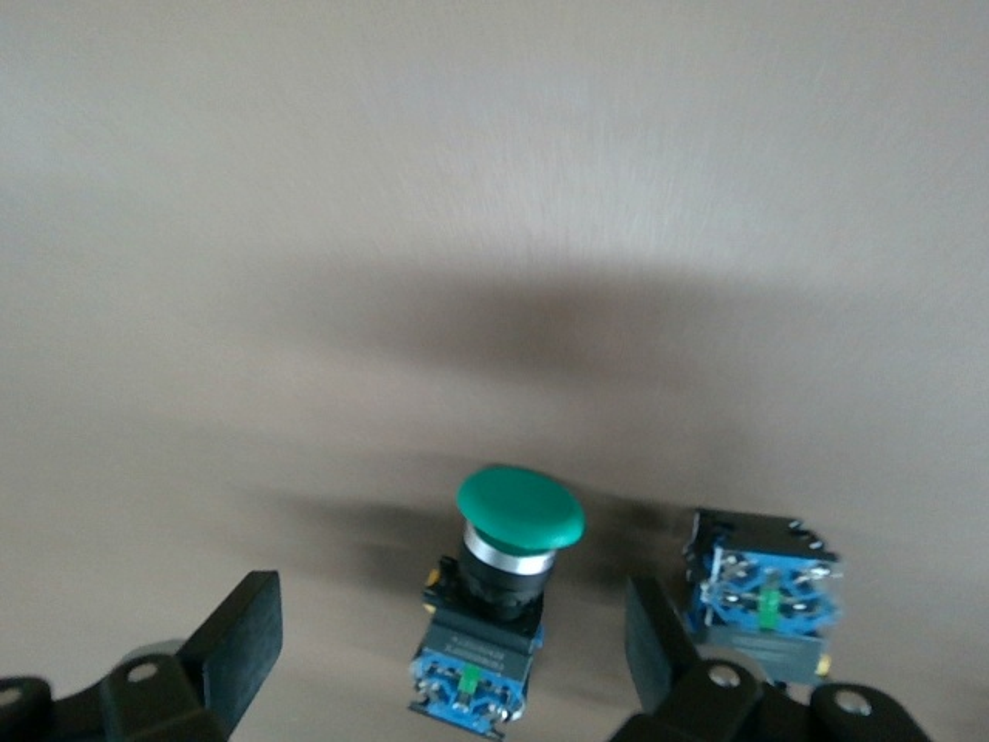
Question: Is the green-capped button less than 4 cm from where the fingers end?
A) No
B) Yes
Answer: B) Yes

